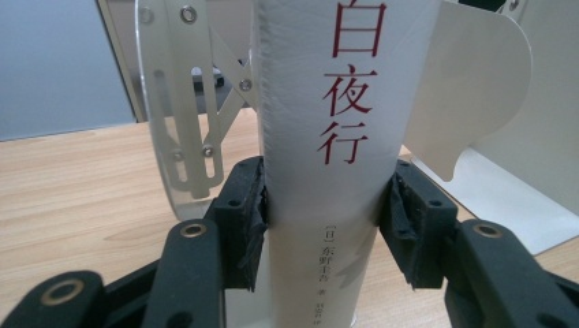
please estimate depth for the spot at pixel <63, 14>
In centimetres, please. 113.1 centimetres
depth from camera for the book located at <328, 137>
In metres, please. 0.073 metres
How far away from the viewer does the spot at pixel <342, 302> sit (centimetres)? 11.8 centimetres
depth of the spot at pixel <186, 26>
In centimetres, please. 17.9 centimetres
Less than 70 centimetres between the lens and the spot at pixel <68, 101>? nope
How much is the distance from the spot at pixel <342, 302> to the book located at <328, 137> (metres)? 0.078 metres
